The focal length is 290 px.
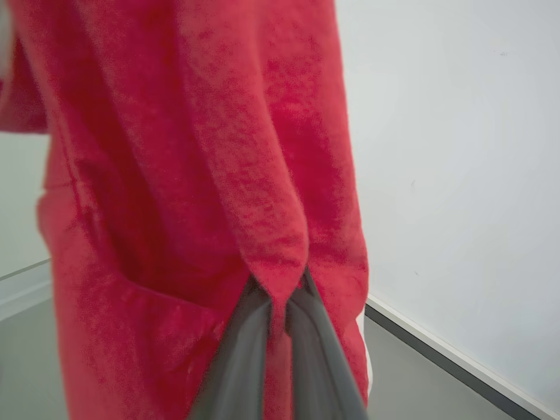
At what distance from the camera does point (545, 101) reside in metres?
0.367

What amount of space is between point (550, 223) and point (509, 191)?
0.070 meters

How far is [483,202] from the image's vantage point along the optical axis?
1.422 ft

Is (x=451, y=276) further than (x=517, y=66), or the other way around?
(x=451, y=276)

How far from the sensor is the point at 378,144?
51.5 centimetres

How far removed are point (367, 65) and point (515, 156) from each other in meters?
0.271

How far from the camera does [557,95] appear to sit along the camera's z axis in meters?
0.357

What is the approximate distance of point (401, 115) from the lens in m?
0.482

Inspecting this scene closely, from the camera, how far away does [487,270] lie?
0.447m

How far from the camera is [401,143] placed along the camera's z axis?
19.33 inches

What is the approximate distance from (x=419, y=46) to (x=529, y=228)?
32.0 centimetres

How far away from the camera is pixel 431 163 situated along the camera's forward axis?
468 mm

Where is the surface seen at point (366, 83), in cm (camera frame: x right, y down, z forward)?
(14.8, -21.9, 50.7)

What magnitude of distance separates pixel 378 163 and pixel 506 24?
0.250 metres

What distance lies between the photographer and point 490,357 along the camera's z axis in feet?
1.507

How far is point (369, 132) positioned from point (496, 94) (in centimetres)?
18.9

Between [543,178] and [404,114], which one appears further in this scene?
[404,114]

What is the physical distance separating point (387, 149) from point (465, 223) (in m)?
0.179

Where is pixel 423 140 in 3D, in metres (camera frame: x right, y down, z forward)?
(0.233, -0.114, 0.469)

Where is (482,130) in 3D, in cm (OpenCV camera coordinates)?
(29.7, -11.7, 41.7)

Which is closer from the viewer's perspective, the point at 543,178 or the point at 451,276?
the point at 543,178
